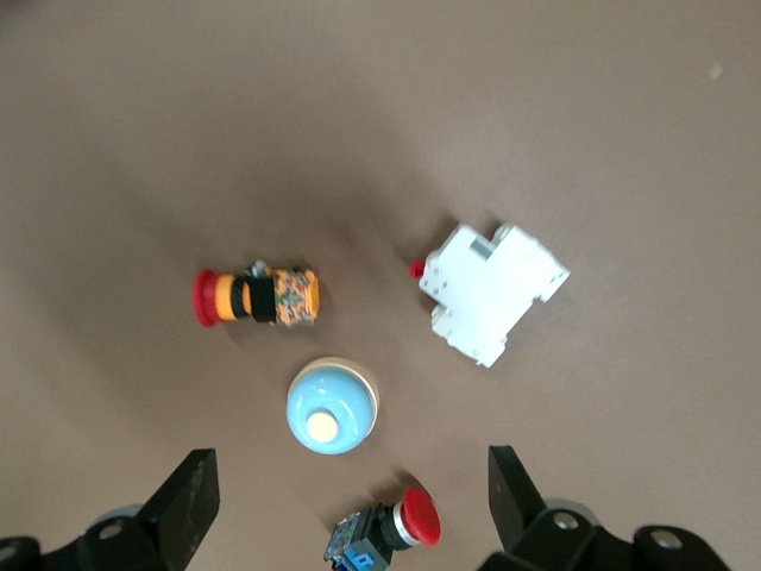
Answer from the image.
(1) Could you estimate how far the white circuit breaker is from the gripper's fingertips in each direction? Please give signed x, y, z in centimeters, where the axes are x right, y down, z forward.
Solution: 7.0, -6.3, 10.4
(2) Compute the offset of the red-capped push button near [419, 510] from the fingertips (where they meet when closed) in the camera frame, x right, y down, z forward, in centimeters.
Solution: 3.5, 9.2, 14.7
